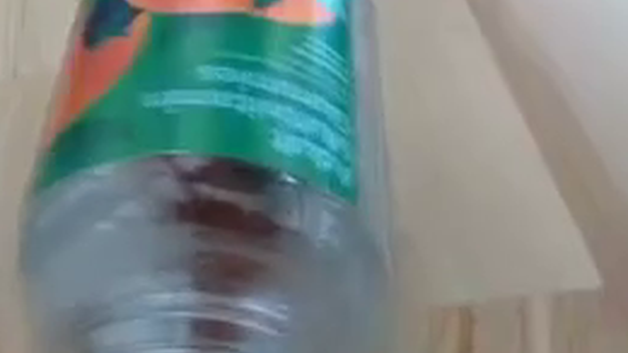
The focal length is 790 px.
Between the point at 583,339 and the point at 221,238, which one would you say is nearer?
the point at 221,238

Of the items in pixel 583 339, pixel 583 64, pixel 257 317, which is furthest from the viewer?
pixel 583 64

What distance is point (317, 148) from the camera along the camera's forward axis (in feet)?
0.422

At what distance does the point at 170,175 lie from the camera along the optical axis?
0.383 ft

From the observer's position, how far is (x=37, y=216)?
12.5 cm

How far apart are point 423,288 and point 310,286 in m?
0.059

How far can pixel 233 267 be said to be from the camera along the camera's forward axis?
116 millimetres

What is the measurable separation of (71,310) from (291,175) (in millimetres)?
40

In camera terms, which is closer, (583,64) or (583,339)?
(583,339)

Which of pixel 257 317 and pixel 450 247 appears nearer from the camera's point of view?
pixel 257 317

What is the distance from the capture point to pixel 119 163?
0.119 m

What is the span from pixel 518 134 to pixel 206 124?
4.41 inches

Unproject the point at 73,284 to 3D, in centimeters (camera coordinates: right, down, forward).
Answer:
(-3.8, 1.7, 11.9)

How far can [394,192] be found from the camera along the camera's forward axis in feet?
0.634

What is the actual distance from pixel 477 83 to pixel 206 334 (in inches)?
5.24

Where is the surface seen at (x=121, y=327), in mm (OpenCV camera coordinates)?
(-29, 23, 114)

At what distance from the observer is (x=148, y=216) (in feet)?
0.385

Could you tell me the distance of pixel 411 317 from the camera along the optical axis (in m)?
0.169

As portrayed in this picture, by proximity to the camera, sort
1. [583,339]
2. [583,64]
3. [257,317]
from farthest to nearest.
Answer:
1. [583,64]
2. [583,339]
3. [257,317]

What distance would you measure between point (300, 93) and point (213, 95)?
1.6 centimetres

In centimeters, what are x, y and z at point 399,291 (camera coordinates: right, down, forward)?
(1.9, 2.6, 17.3)

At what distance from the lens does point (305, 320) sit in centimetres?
12.0
